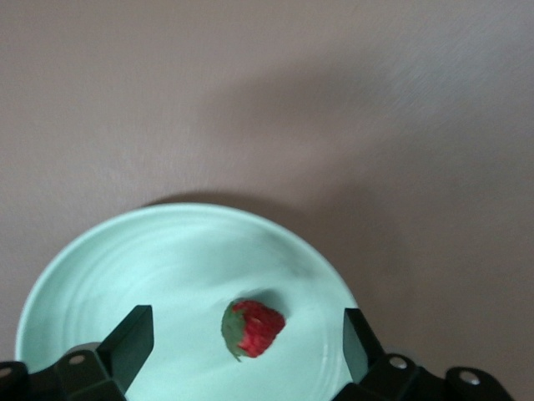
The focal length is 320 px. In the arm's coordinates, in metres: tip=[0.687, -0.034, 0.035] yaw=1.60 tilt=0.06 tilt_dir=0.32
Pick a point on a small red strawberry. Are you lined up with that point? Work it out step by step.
Small red strawberry: at (251, 327)
Where the gripper would land: (250, 308)
Offset right in the picture ≈ 0.001 m
Offset up in the picture ≈ -0.007 m
Picture right, in the arm's axes = (cos(yaw), sin(yaw)) = (cos(1.60), sin(1.60)) = (-0.029, 1.000)
Picture up, in the arm's axes = (-sin(yaw), cos(yaw)) = (-1.000, -0.029)
Move = offset right × picture right + offset up × picture up = 0.001 × (-0.029, 1.000) + (-0.007) × (-1.000, -0.029) = (0.007, 0.001) m
Target = tip + move = (0.687, -0.034) + (0.007, 0.001) = (0.694, -0.033) m
Length of the move = √(0.007² + 0.001²) = 0.007 m
Lined up (within 0.02 m)? 0.007 < 0.02, so yes
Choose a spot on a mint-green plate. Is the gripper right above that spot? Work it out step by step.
Mint-green plate: at (182, 259)
Where the gripper would land: (250, 308)
Offset right in the picture ≈ -0.040 m
Offset up in the picture ≈ 0.026 m
Picture right, in the arm's axes = (cos(yaw), sin(yaw)) = (cos(1.60), sin(1.60)) = (-0.029, 1.000)
Picture up, in the arm's axes = (-sin(yaw), cos(yaw)) = (-1.000, -0.029)
Move = offset right × picture right + offset up × picture up = -0.040 × (-0.029, 1.000) + 0.026 × (-1.000, -0.029) = (-0.025, -0.041) m
Target = tip + move = (0.687, -0.034) + (-0.025, -0.041) = (0.662, -0.075) m
Length of the move = √((-0.025)² + (-0.041)²) = 0.048 m
Lined up (within 0.02 m)? 0.048 ≥ 0.02, so no
